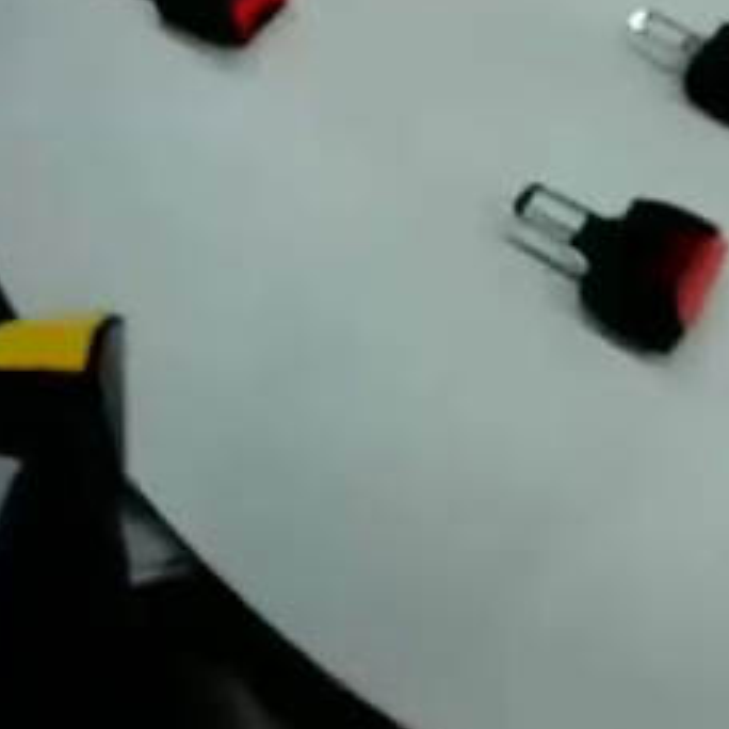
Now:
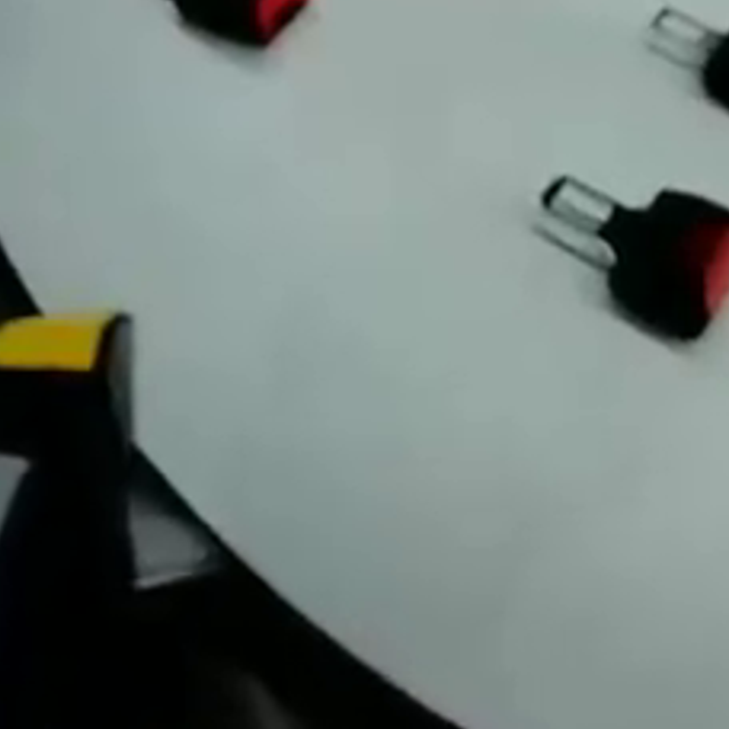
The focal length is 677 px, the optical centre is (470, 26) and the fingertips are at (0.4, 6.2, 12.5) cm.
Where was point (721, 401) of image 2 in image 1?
[701, 413]
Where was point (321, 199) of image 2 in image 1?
[296, 204]
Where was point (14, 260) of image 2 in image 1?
out of view
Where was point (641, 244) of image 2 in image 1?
[615, 253]
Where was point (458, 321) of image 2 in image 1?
[430, 330]
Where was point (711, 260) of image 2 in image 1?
[685, 271]
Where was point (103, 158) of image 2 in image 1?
[83, 160]
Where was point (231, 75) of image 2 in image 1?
[211, 77]
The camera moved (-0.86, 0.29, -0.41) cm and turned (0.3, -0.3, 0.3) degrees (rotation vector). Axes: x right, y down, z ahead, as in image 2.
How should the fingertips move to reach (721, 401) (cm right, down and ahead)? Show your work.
In image 1: (701, 413)
Lens distortion: too large to triangulate
Depth ≈ 21.2 cm
Right of the camera ≈ 9.3 cm
Down from the camera ≈ 14.0 cm
From the fingertips = (right, down, depth) − fingertips = (9.3, 14.0, 21.2) − (0.4, 6.2, 12.5) = (8.9, 7.8, 8.7) cm
Between the fingers? no
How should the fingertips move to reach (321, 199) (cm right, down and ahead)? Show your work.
In image 1: (296, 204)
Lens distortion: too large to triangulate
Depth ≈ 28.3 cm
Right of the camera ≈ -6.5 cm
Down from the camera ≈ 7.6 cm
From the fingertips = (right, down, depth) − fingertips = (-6.5, 7.6, 28.3) − (0.4, 6.2, 12.5) = (-6.9, 1.4, 15.8) cm
Between the fingers? no
